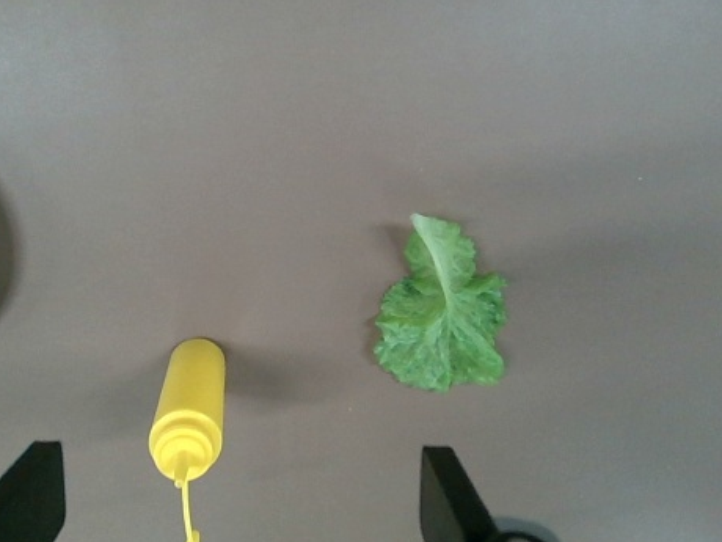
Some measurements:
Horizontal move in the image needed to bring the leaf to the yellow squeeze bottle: left.
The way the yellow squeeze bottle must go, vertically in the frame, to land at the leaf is up.
